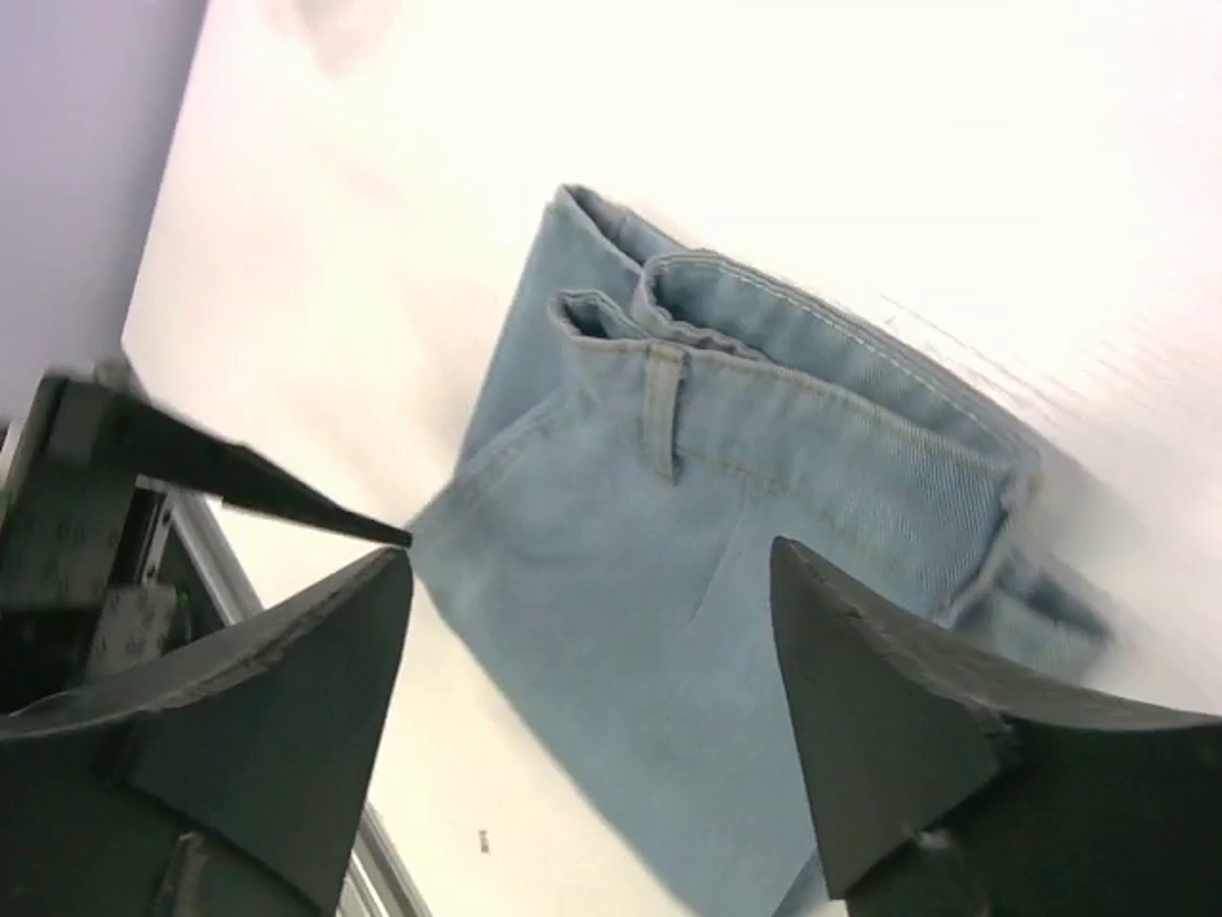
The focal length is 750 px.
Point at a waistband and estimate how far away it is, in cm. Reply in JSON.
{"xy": [736, 371], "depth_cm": 25.2}
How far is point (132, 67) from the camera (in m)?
0.570
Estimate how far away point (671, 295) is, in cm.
27.6
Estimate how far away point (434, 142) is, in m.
0.387
